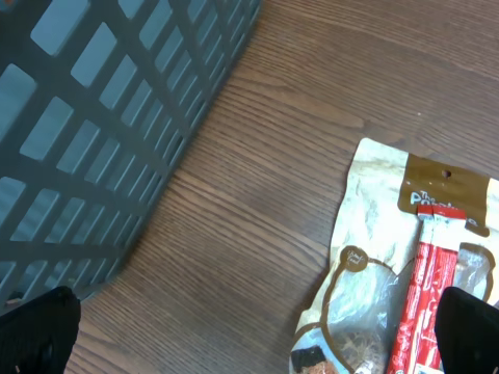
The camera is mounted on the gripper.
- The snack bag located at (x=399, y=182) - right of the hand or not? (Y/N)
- Y
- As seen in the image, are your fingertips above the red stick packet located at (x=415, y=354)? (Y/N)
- Y
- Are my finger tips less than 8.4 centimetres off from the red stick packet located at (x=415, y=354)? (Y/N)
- N
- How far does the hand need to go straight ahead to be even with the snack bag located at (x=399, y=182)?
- 193 millimetres
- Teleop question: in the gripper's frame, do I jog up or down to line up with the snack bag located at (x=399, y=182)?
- down
